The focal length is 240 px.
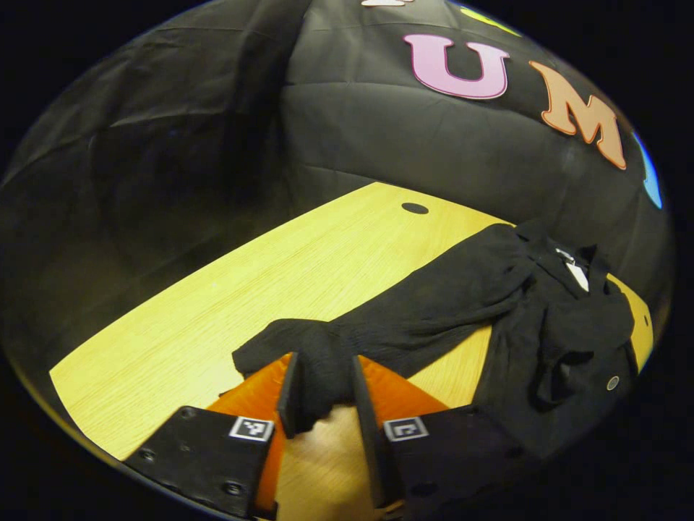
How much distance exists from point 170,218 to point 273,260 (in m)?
0.398

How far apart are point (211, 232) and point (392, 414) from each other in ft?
2.076

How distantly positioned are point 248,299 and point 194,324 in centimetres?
5.4

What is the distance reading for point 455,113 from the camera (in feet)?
1.358

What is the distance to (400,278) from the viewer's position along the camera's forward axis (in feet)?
0.740

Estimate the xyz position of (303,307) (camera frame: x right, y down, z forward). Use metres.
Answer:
(-0.035, 0.044, 0.181)

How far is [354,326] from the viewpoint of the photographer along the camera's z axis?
0.166 metres

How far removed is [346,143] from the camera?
59.5 centimetres

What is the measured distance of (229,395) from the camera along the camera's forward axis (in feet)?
0.258

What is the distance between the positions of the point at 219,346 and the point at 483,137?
2.187 ft

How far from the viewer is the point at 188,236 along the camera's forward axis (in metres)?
0.477

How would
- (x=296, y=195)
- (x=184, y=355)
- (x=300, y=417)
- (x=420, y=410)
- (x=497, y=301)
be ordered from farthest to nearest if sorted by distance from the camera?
(x=296, y=195) → (x=497, y=301) → (x=184, y=355) → (x=300, y=417) → (x=420, y=410)

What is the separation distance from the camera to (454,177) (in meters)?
0.516

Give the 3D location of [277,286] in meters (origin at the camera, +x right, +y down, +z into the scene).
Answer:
(-0.062, 0.027, 0.200)

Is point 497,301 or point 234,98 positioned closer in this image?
point 497,301

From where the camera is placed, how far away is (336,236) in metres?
0.286

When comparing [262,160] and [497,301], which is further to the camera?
[262,160]

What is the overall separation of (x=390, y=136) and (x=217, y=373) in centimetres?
65.8

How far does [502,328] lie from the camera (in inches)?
6.88

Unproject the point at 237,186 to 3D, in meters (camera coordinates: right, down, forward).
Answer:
(-0.313, -0.247, 0.578)

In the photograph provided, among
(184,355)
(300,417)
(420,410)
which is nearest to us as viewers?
(420,410)

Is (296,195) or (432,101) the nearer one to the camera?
(432,101)

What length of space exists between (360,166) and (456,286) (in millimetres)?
536
